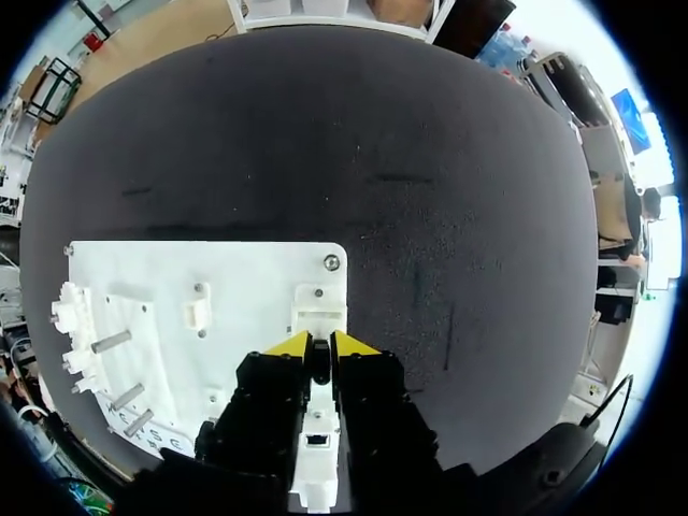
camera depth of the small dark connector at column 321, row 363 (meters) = 0.100
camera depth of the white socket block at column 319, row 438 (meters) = 0.115
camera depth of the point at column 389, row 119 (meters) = 0.149
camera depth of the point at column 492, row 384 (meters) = 0.153
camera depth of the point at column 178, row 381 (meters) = 0.126
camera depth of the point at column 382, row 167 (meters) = 0.148
